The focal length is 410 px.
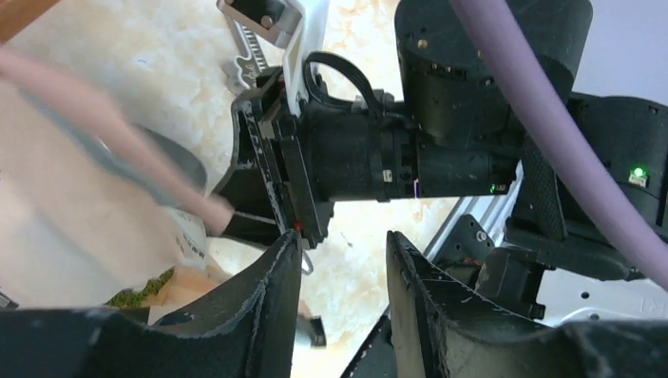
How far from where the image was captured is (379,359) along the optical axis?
455 millimetres

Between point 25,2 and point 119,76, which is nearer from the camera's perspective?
point 25,2

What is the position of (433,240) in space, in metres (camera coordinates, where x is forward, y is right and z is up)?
(0.516, 0.126, -0.065)

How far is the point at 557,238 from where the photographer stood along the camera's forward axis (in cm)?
18.0

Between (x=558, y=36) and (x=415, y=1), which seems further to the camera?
(x=415, y=1)

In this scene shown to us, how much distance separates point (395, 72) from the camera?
50.9 centimetres

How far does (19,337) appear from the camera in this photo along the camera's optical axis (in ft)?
0.108

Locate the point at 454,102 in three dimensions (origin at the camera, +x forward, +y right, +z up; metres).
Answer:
(0.159, 0.047, 0.034)

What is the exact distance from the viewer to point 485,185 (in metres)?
0.213

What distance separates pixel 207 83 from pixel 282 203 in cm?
20.8

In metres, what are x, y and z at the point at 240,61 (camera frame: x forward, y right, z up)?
(0.392, -0.089, 0.122)

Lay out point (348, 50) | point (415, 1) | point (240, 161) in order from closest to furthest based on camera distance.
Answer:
point (415, 1) < point (240, 161) < point (348, 50)

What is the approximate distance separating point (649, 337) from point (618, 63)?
1.971 feet

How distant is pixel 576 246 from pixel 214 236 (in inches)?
8.56

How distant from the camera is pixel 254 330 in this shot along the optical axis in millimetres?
71

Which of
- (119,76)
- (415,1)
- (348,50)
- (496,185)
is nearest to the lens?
(415,1)

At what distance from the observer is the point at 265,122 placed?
0.656ft

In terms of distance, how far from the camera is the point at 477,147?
0.607ft

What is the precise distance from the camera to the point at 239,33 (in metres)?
0.404

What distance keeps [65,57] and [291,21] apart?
0.813 ft

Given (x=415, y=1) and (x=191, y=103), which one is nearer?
(x=415, y=1)

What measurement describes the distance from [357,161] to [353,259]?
0.251m

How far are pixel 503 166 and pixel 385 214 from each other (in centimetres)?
28.0
